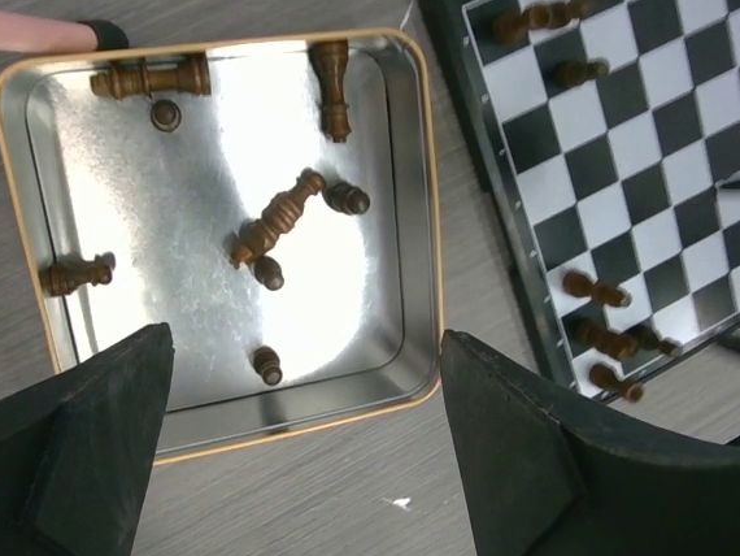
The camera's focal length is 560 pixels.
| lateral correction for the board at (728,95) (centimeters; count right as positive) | 25.9 |
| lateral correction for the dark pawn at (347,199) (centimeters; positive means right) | 2.0 |
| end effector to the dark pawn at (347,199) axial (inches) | 5.0 |
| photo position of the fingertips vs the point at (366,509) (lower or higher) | higher |
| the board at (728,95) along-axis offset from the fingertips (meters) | 0.219 |
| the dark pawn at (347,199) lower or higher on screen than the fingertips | higher |
